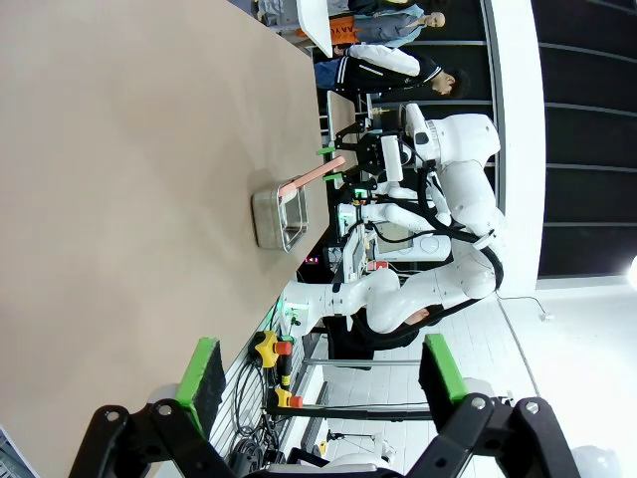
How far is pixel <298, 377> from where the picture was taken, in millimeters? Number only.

1354

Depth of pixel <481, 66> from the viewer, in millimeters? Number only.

3737

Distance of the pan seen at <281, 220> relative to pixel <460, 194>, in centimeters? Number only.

34.4

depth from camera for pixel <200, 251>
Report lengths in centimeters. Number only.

47.1

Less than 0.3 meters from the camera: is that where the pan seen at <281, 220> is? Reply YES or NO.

NO

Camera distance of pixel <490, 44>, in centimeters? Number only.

351.6

